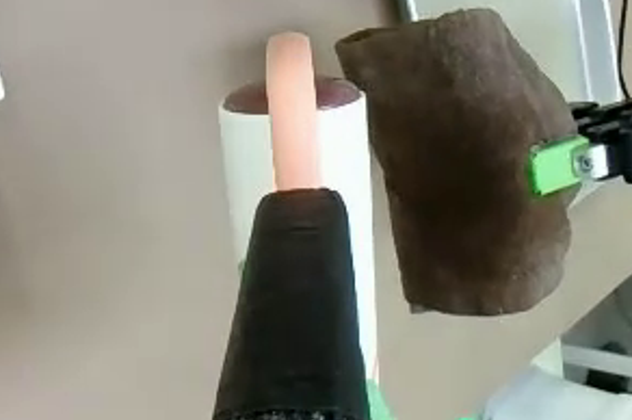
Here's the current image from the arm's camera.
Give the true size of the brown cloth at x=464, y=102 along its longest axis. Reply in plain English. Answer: Around 15.5 cm long.
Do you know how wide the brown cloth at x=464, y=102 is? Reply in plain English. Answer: Close to 9.8 cm.
